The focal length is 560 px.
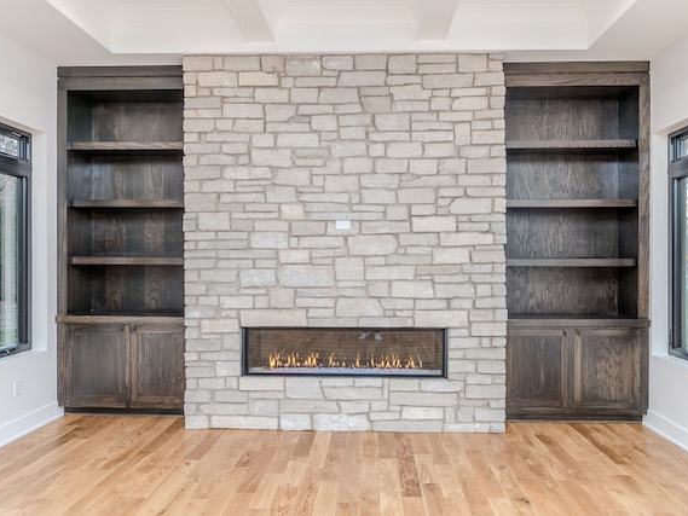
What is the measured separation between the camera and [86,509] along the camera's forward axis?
2954 millimetres

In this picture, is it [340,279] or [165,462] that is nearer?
[165,462]

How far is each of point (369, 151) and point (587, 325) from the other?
2.19m

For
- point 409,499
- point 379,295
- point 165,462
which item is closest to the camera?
point 409,499

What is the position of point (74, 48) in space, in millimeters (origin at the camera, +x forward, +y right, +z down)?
(4273, -2026, -1573)

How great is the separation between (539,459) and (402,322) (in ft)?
4.38

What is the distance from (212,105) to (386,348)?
2.32 metres

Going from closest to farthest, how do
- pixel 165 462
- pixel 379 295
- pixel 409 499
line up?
pixel 409 499 → pixel 165 462 → pixel 379 295

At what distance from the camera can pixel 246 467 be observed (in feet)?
11.6

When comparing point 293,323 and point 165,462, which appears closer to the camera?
point 165,462

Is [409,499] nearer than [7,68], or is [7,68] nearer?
[409,499]

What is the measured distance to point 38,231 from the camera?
14.9 feet

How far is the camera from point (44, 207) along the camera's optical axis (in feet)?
15.0

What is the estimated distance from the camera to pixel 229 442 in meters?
4.01

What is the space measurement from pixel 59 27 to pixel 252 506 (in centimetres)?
334

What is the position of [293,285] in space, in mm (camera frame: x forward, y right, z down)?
(4321, -389, 213)

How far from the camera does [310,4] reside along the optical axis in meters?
4.12

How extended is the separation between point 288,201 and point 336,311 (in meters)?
0.92

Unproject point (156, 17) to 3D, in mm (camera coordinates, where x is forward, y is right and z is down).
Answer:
(4288, -1417, -1821)

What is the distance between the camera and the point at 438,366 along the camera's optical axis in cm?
435

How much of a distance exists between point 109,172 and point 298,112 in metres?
1.97

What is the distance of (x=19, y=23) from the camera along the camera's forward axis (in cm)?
382

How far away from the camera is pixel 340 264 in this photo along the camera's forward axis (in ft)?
14.1
